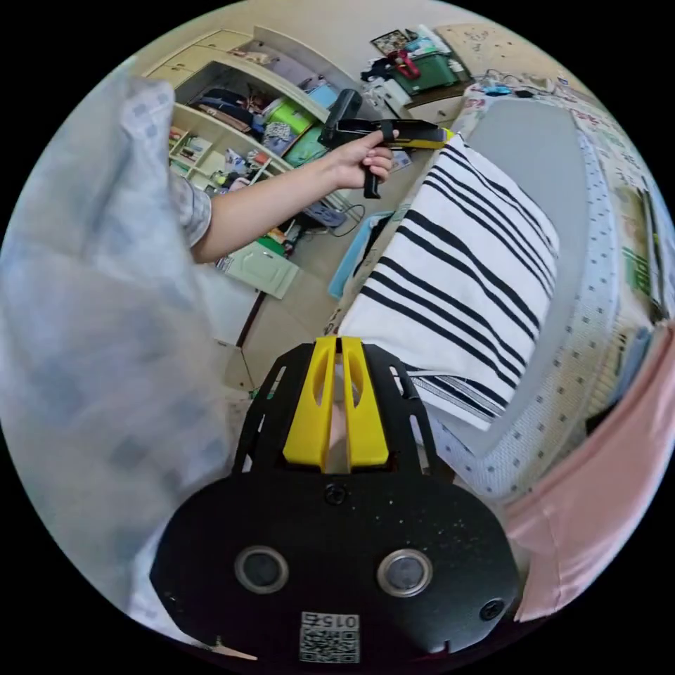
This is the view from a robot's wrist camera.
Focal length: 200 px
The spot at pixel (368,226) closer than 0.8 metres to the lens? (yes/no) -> No
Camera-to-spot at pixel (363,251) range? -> About 1.30 metres
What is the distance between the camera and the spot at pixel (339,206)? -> About 2.42 metres
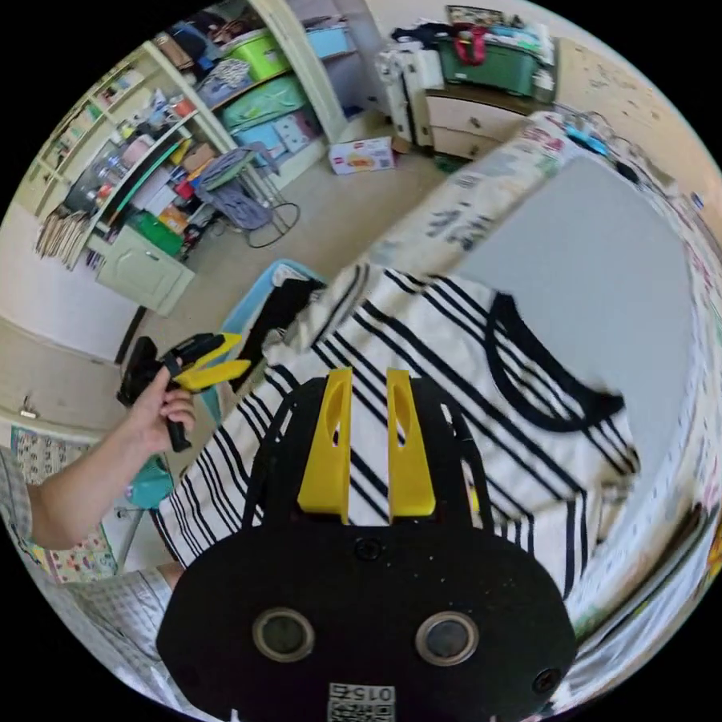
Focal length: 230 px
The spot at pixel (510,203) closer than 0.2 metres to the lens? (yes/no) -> No
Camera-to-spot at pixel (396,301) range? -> About 0.41 metres
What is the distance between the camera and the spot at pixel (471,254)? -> About 0.40 metres
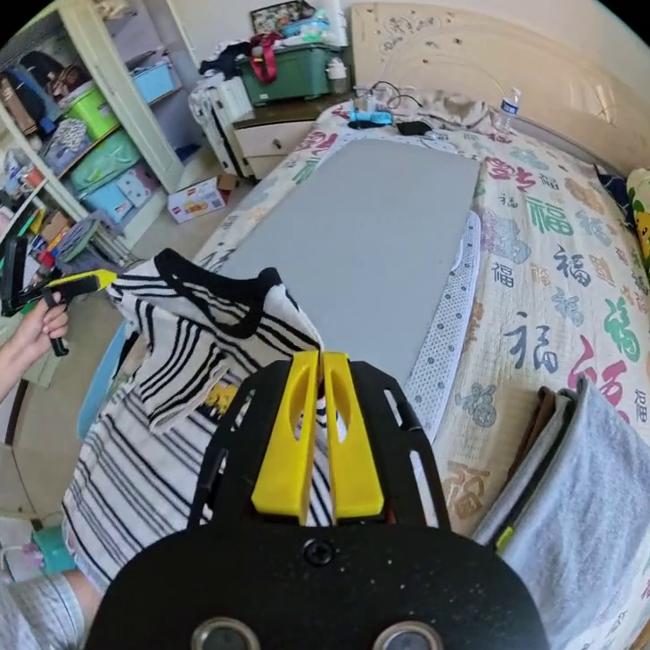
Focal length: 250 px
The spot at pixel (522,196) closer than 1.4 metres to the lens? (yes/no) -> Yes
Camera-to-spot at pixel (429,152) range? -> About 0.93 metres
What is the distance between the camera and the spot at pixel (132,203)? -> About 2.16 metres
